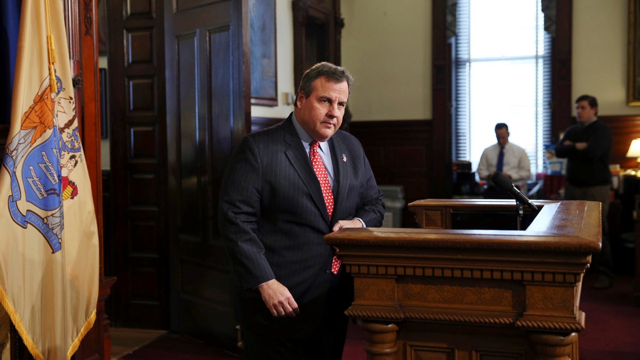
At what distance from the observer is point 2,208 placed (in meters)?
2.46

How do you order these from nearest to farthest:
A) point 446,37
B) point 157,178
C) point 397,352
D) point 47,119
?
point 397,352 < point 47,119 < point 157,178 < point 446,37

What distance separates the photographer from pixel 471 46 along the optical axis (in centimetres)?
811

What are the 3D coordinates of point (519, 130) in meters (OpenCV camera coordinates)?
(2.43, -0.61, 7.95)

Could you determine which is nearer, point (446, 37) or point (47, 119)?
point (47, 119)

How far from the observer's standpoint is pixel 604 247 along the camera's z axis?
5.96 m

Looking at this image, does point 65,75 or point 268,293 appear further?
point 65,75

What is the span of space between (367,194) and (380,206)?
0.07 m

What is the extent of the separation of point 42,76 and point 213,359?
228 cm

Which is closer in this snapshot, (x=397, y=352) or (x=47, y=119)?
(x=397, y=352)

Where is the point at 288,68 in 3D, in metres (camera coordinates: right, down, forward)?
(-0.32, -1.15, 6.68)

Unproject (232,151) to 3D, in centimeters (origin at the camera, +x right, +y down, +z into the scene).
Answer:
(-54, -18, 407)

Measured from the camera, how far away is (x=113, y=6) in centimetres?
490

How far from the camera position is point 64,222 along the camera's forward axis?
2719 mm

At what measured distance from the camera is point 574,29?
7.59m

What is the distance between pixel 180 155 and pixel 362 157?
2461 mm

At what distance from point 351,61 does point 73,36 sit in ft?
18.8

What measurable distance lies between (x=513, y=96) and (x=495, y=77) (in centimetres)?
32

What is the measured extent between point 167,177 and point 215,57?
3.58 ft

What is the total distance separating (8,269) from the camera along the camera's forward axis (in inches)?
97.5

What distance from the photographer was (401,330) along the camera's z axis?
1729mm

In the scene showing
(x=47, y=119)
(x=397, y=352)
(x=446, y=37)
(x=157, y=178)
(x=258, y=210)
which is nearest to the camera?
(x=397, y=352)

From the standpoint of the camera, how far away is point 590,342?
4.46m
